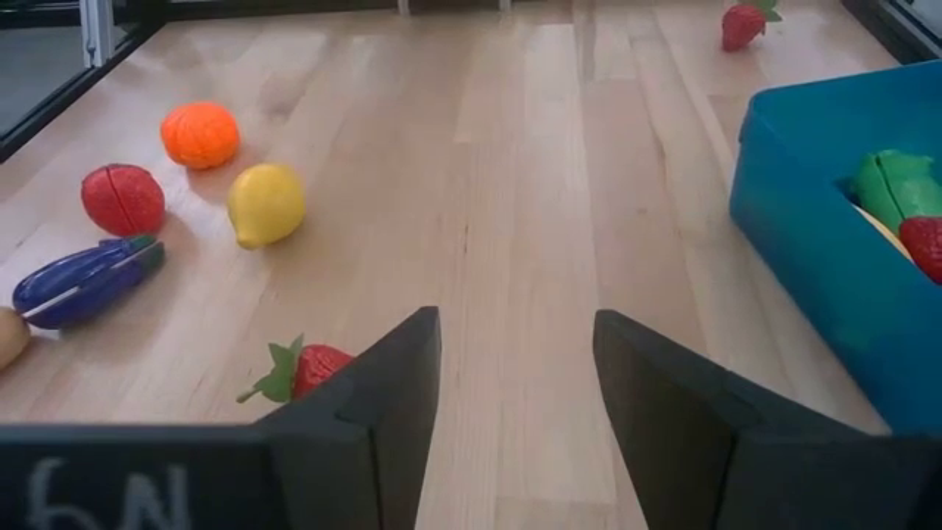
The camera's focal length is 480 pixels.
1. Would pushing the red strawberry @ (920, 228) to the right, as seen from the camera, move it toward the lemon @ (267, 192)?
no
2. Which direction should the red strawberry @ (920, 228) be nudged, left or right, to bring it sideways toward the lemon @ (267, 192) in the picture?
left
